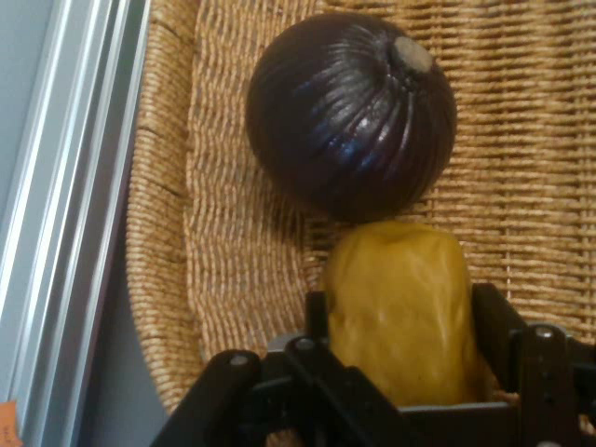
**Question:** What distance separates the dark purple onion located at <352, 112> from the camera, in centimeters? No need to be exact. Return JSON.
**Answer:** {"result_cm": 17}

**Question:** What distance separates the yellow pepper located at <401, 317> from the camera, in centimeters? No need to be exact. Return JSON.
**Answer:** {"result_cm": 16}

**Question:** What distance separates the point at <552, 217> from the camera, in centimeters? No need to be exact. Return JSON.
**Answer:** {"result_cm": 21}

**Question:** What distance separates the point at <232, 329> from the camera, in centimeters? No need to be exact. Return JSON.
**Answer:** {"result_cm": 21}

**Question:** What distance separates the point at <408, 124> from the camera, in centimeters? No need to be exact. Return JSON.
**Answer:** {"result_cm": 18}

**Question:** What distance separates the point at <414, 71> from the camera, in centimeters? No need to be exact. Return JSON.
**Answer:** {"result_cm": 18}

